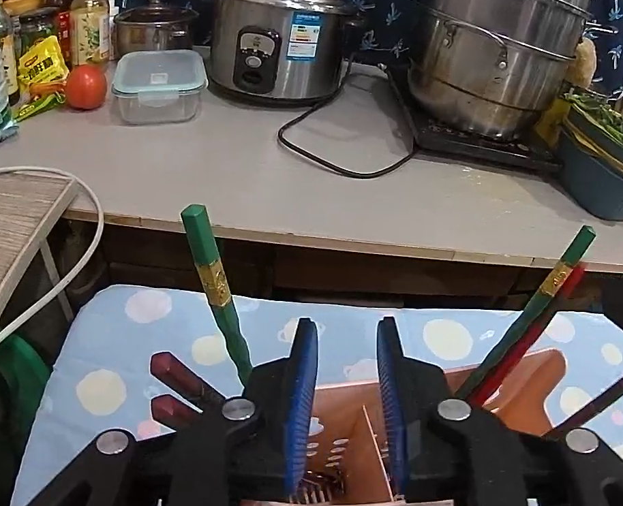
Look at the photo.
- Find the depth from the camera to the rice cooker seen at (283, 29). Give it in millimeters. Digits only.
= 569
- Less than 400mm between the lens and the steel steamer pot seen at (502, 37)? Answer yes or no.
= no
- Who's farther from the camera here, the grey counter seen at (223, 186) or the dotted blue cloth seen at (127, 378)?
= grey counter
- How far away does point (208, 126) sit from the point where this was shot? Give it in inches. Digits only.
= 23.6
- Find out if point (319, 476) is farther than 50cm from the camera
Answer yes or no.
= no
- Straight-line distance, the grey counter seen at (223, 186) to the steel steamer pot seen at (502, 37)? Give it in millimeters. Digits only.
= 431
